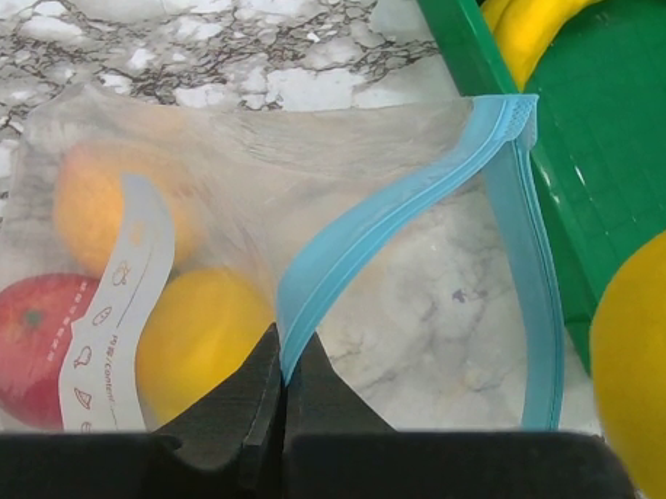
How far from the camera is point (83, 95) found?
343mm

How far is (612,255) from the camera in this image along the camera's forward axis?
401 mm

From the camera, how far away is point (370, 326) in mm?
359

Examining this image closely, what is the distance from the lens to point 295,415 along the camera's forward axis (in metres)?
0.086

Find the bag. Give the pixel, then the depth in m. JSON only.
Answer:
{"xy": [213, 169], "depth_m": 0.350}

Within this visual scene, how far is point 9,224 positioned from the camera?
12.70 inches

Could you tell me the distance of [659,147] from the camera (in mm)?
423

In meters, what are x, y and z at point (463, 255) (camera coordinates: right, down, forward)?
(0.086, 0.004, 0.380)

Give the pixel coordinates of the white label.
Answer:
[119, 300]

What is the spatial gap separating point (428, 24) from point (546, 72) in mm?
92

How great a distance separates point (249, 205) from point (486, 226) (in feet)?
0.523

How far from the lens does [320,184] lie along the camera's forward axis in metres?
0.363

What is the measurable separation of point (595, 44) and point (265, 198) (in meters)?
0.273

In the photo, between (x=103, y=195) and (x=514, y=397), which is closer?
(x=103, y=195)

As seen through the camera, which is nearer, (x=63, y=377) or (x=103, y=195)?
(x=63, y=377)

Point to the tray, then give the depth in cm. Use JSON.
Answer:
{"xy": [663, 125], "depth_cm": 42.7}

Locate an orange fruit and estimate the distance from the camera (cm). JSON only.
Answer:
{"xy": [96, 205], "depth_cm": 27.7}

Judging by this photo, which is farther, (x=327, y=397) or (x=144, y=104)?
(x=144, y=104)

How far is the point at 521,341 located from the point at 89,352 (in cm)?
26.8

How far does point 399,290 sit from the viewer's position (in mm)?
367

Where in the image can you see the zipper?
(387, 213)

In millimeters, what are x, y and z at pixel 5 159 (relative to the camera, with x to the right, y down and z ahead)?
(-192, -53, 328)
